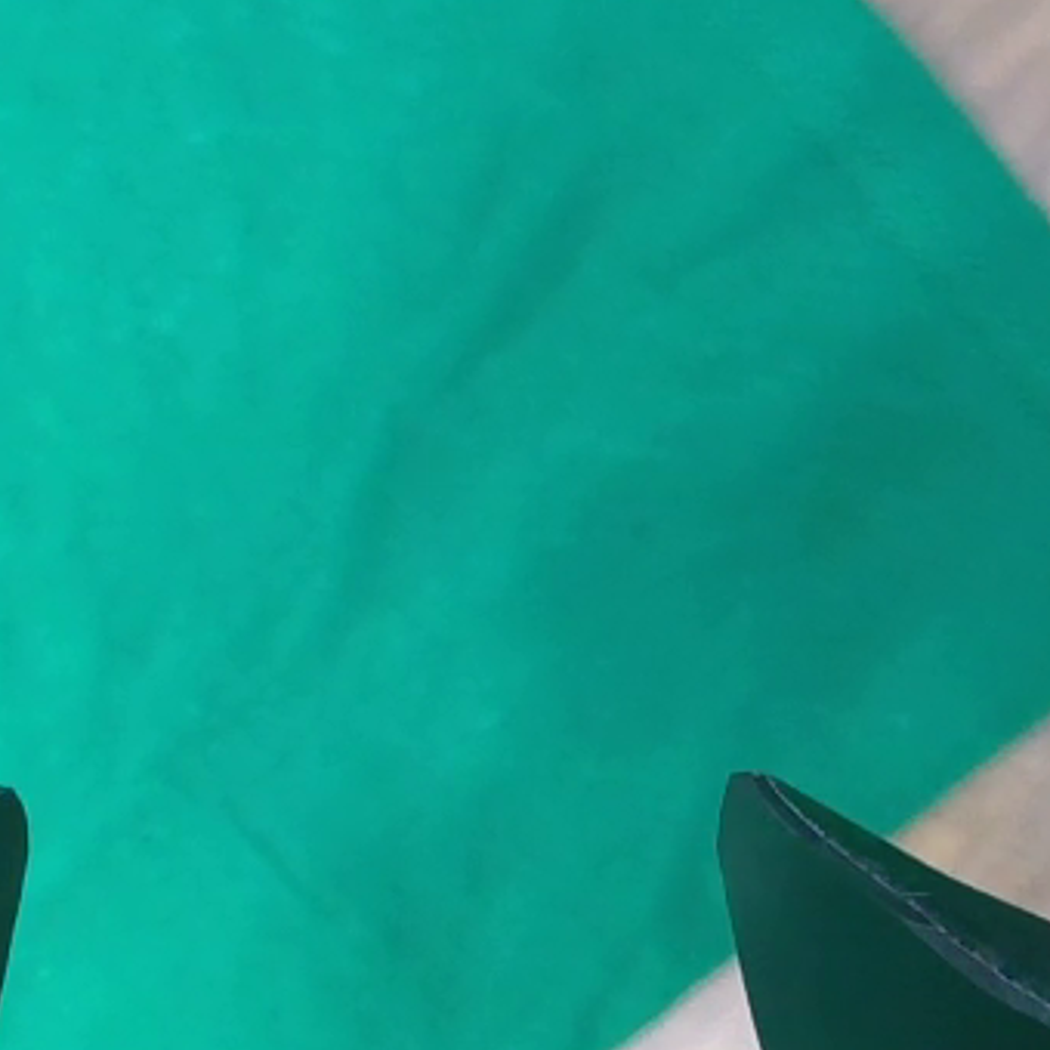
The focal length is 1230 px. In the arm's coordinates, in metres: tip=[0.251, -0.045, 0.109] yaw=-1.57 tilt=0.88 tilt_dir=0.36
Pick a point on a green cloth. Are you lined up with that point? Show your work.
Green cloth: pixel (353, 399)
Spot straight below the gripper: (563, 729)
Offset right in the picture: about -0.040 m
Offset up in the picture: about 0.062 m
Picture right, in the arm's axes = (cos(yaw), sin(yaw)) = (cos(-1.57), sin(-1.57)) = (0.001, -1.000)
Picture up, in the arm's axes = (-sin(yaw), cos(yaw)) = (1.000, 0.001)
Move = offset right * picture right + offset up * picture up = -0.040 * (0.001, -1.000) + 0.062 * (1.000, 0.001) = (0.062, 0.040) m
New position = tip + move = (0.251, -0.045) + (0.062, 0.040) = (0.313, -0.005) m
Length of the move = sqrt(0.062^2 + 0.040^2) = 0.074 m
Lined up (within 0.02 m)? 0.074 >= 0.02, so no
